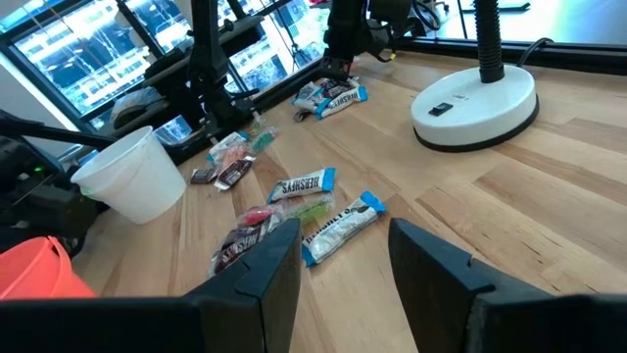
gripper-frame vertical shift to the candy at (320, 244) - 104mm down.
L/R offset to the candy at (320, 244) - 9mm to the left.
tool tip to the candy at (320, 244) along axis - 155mm.
